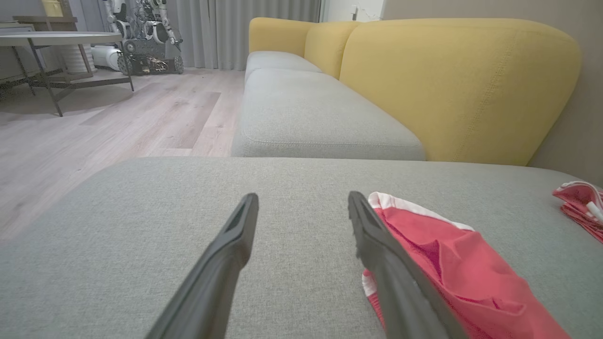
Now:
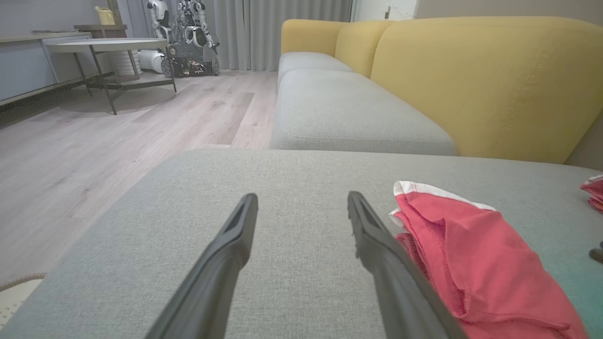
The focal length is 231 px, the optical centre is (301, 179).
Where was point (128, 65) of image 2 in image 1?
[79, 62]
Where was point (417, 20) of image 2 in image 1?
[384, 22]
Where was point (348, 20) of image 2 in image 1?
[317, 20]
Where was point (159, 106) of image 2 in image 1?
[113, 106]
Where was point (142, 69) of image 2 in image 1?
[96, 66]
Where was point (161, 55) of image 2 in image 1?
[117, 51]
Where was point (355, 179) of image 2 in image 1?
[319, 193]
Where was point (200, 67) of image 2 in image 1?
[162, 64]
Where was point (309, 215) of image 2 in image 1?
[262, 243]
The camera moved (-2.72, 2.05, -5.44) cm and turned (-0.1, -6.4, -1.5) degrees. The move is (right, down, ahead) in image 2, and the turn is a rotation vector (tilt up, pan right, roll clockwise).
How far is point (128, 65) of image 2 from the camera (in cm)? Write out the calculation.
Match in image 1: (79, 62)
Lens distortion: too large to triangulate
Estimated depth ≈ 253.7 cm
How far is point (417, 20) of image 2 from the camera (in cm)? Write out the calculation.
Match in image 1: (384, 22)
Lens distortion: small
With the camera's turn undone = (384, 22) rotated by (0.1, 6.4, 1.5) degrees = (419, 16)
Shift in y = 16 - 20 = -4 px, too small to triangulate
Estimated depth ≈ 112.2 cm
